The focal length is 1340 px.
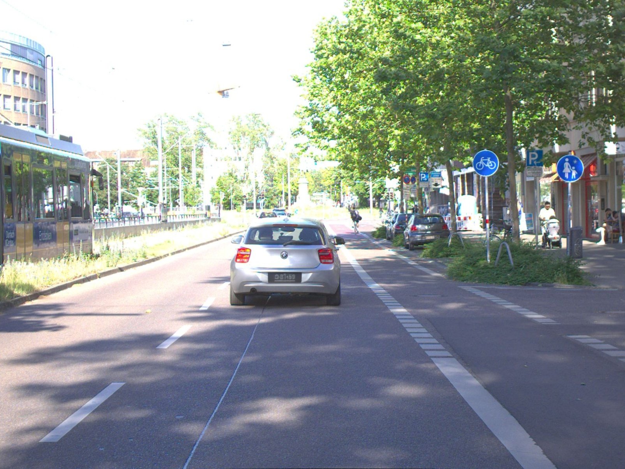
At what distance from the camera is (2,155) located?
26385mm

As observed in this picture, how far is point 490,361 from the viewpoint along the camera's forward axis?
13.7 m

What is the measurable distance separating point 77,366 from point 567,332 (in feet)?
22.9

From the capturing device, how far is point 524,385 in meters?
11.8

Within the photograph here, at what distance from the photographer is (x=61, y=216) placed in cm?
3145

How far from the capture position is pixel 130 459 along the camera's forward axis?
320 inches

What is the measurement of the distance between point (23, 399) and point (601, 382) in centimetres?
506

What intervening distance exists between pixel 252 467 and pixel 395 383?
4098 mm

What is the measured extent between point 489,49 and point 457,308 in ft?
33.7

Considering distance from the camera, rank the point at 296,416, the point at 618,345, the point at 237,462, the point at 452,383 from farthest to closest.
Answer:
the point at 618,345
the point at 452,383
the point at 296,416
the point at 237,462

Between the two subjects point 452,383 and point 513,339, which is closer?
point 452,383

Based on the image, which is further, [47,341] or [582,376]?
[47,341]

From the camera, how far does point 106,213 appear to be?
124 ft

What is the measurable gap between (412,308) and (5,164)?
9.40 m

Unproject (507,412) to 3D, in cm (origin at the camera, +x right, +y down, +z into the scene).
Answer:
(147, 133, 1012)

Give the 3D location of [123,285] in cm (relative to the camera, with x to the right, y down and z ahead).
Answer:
(-403, 108, 2860)

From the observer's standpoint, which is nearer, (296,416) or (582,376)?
(296,416)

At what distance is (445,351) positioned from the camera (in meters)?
14.6

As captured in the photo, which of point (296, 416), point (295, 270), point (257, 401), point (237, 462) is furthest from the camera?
point (295, 270)

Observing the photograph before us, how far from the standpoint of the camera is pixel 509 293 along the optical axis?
2593 cm

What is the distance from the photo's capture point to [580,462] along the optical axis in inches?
315

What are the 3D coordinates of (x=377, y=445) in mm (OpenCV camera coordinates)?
(426, 1365, 8708)

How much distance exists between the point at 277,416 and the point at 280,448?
5.04 feet
